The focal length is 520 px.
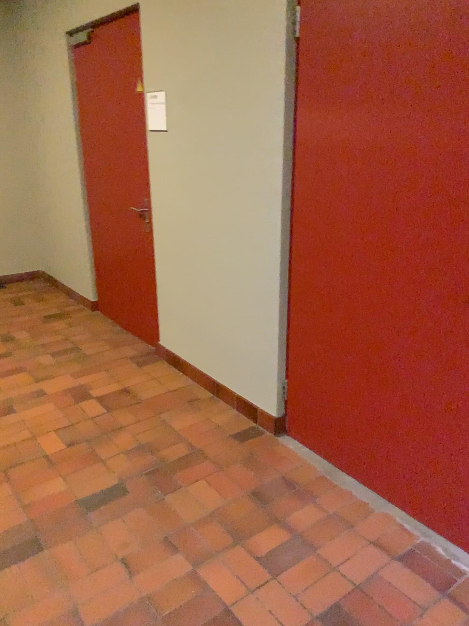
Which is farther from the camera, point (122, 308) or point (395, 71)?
point (122, 308)

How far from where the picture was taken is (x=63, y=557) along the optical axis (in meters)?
1.91

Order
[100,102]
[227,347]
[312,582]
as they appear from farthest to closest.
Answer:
[100,102]
[227,347]
[312,582]

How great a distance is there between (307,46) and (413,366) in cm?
133

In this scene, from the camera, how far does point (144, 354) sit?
3.67 meters

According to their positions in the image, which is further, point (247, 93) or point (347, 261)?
point (247, 93)

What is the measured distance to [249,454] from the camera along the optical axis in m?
2.53

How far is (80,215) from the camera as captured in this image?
4.61 metres

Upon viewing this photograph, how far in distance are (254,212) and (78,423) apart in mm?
1459

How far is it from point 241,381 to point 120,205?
68.4 inches

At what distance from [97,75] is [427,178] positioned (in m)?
2.88

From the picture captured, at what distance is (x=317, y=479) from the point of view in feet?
7.70

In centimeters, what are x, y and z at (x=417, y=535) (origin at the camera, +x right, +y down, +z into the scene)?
(71, 89, 201)

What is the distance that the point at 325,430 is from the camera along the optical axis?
96.6 inches

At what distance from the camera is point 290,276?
7.98 ft

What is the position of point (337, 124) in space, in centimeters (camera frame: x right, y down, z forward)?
(41, -71, 203)

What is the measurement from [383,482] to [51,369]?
225cm

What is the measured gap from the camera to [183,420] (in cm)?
283

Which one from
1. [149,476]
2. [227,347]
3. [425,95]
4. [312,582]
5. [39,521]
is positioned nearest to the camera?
[425,95]

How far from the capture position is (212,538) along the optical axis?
6.58 ft

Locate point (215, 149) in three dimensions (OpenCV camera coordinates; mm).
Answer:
(-96, -815, 2697)

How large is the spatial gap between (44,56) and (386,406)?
4.07m
